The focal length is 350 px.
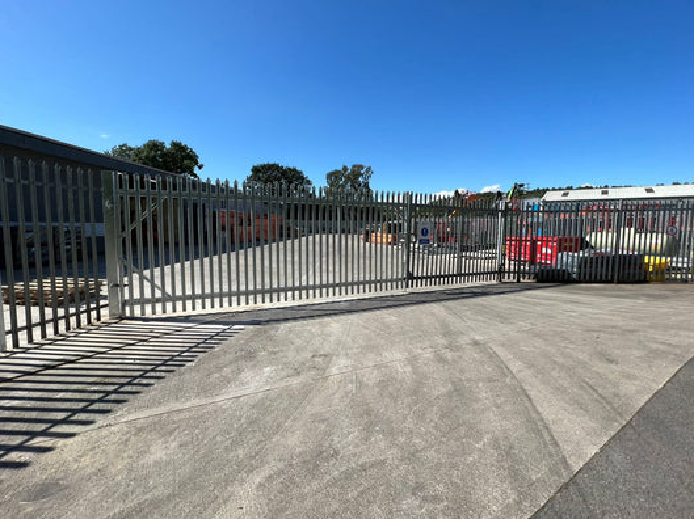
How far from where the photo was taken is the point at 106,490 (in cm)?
209

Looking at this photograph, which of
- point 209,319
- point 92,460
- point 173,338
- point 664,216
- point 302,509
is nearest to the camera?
point 302,509

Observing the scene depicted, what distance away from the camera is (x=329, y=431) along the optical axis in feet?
8.91

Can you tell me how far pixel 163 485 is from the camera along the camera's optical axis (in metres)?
2.15

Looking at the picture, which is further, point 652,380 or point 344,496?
point 652,380

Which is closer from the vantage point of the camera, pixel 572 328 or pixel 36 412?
pixel 36 412

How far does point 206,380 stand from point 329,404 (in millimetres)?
1340

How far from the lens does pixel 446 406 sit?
3.09 meters

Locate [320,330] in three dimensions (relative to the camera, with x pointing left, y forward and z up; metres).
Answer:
(0.39, 5.25, -1.05)

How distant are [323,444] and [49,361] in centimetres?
342

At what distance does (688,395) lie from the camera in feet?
10.8

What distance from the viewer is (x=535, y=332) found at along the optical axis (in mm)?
5233

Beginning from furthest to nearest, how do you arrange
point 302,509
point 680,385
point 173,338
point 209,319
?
point 209,319, point 173,338, point 680,385, point 302,509

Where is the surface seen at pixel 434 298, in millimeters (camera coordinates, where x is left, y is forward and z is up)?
(-1893, 7669, -831)

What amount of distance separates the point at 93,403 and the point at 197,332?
2.07 meters

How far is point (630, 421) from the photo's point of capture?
2.87 meters

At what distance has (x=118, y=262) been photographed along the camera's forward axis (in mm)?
5501

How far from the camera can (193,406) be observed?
3.05 meters

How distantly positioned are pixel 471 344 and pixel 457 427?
6.89ft

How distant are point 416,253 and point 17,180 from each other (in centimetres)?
702

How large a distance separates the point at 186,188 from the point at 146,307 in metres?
2.53

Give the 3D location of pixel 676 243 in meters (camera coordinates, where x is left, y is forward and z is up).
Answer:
(-9.23, 9.98, 0.46)

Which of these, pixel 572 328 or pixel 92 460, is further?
pixel 572 328
